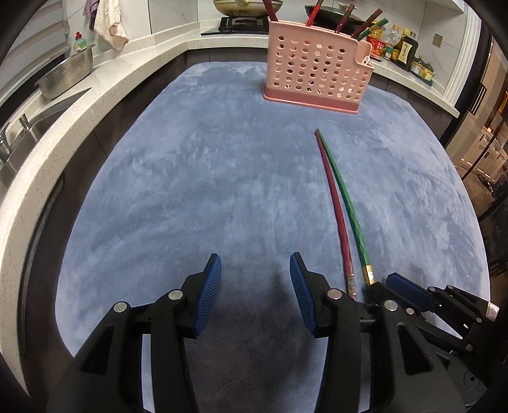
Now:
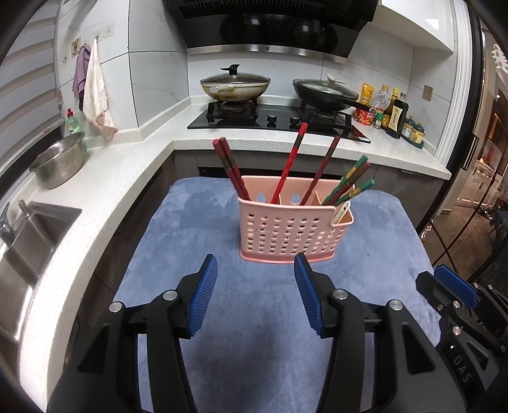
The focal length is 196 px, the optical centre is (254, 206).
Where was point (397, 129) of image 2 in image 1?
[407, 62]
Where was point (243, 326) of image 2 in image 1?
[273, 146]
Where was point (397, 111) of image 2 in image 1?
[407, 47]
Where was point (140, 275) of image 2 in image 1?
[150, 119]
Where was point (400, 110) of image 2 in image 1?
[410, 46]
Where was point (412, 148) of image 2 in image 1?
[422, 82]
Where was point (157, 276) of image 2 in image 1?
[170, 116]
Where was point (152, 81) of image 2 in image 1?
[166, 0]
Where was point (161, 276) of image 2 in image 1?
[175, 115]
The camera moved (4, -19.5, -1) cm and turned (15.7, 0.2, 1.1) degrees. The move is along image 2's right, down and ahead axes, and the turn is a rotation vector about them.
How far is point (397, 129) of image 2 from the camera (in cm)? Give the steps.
Same point in image 1: (407, 62)
Lens distortion: too large to triangulate
Depth: about 78.7 cm
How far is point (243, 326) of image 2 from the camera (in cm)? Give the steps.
Same point in image 1: (273, 146)
Lens distortion: too large to triangulate
Depth: about 26.1 cm
